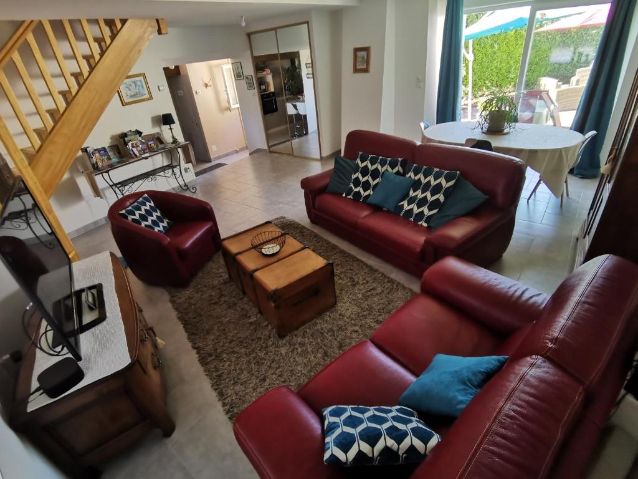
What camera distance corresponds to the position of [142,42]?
3764mm

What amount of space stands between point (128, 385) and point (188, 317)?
1082 millimetres

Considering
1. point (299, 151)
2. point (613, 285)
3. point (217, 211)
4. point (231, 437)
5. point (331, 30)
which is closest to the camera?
point (613, 285)

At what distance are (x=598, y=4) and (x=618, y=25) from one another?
434 millimetres

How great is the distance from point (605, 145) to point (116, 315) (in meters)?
5.54

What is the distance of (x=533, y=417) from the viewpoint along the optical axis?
0.76 m

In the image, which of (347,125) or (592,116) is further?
(347,125)

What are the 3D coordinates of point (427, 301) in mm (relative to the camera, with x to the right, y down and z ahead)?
(622, 355, 1852)

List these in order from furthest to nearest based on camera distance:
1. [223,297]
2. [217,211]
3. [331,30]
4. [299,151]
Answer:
[299,151] → [331,30] → [217,211] → [223,297]

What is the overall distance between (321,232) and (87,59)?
316cm

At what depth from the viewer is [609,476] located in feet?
4.38

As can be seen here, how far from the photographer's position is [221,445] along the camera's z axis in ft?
5.68

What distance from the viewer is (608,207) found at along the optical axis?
1924 millimetres

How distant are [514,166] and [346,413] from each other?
88.3 inches

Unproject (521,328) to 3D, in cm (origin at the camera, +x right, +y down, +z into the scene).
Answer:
(95, 41, 151)

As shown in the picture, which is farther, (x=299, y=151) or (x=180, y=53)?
(x=299, y=151)

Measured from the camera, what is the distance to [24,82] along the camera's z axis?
115 inches

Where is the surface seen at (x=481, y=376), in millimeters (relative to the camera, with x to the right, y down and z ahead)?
(588, 496, 1173)

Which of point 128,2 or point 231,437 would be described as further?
point 128,2

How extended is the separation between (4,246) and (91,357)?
23.6 inches

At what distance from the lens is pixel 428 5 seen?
14.5ft

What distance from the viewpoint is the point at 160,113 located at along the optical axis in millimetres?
4840

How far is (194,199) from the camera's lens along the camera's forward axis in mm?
3146
